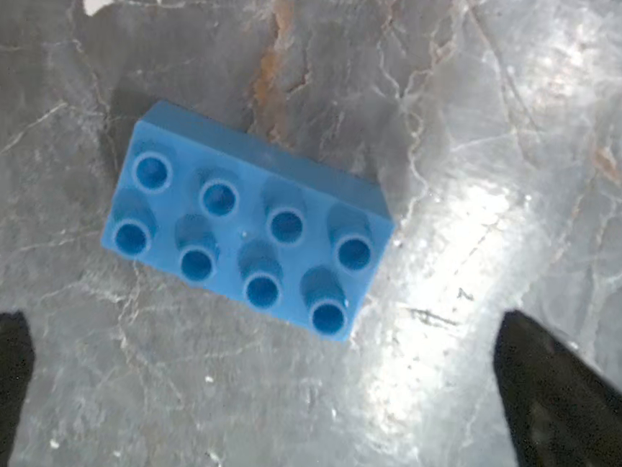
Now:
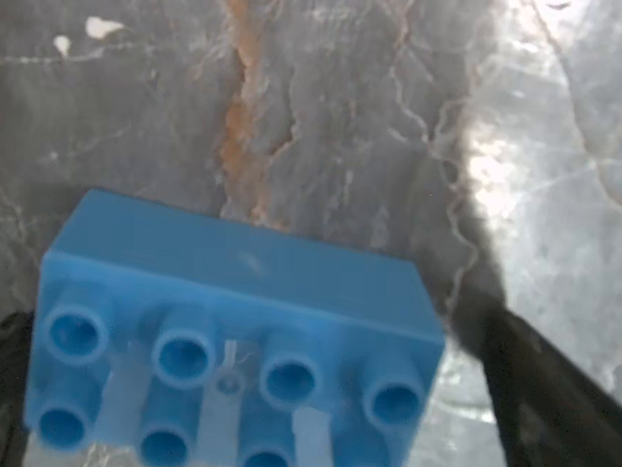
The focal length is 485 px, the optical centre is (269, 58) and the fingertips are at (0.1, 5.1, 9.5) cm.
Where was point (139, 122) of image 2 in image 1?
[201, 56]
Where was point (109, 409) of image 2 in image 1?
[162, 237]
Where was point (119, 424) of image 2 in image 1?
[169, 244]
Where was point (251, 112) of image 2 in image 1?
[279, 59]
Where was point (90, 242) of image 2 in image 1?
[166, 122]
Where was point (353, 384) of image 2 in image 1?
[327, 239]
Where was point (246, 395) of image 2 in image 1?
[255, 242]
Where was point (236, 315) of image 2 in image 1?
[257, 180]
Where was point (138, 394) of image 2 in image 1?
[185, 225]
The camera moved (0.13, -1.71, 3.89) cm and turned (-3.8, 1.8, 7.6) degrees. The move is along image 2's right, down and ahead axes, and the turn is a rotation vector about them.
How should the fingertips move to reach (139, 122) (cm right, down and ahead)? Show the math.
Same point in image 1: (201, 56)
Lens distortion: small
Corrected for the turn = (201, 56) rotated by (3.8, -1.8, -7.6) degrees = (183, 34)
Shift in y = 34 − 122 = -88 px
Pixels from centre = 34 − 58 = -24 px
Depth = (focal length × move down − pixels from centre × move ahead) ÷ shift = (485 × (-1.71) − (-24) × 3.89) ÷ (-88) = (-829.35 − (-93.36)) ÷ (-88) = -735.99 ÷ (-88) = 8.4 cm
Right of the camera = (x − centre x) × depth ÷ focal length = (139 − 269) × 8.4 ÷ 485 = -2.3 cm
Down from the camera = (y − centre y) × depth ÷ focal length = (122 − 58) × 8.4 ÷ 485 = 1.1 cm
Offset = (right, down, depth) − fingertips = (-2.3, 1.1, 8.4) − (0.1, 5.1, 9.5) = (-2.4, -4.0, -1.1) cm
If I closed now, would that point be between the fingertips? no
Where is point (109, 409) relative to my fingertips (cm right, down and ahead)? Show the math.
Same point in image 1: (162, 237)
Lens distortion: small
Corrected for the turn = (162, 237) rotated by (3.8, -1.8, -7.6) degrees = (171, 216)
Shift in y = 216 − 409 = -193 px
Pixels from centre = 216 − 58 = 158 px
Depth = (focal length × move down − pixels from centre × move ahead) ÷ shift = (485 × (-1.71) − 158 × 3.89) ÷ (-193) = (-829.35 − 614.62) ÷ (-193) = -1443.97 ÷ (-193) = 7.5 cm
Right of the camera ≈ -2.5 cm
Down from the camera ≈ 5.0 cm
Offset = (right, down, depth) − fingertips = (-2.5, 5.0, 7.5) − (0.1, 5.1, 9.5) = (-2.6, -0.1, -2.0) cm
If I closed now, would that point be between the fingertips? maybe
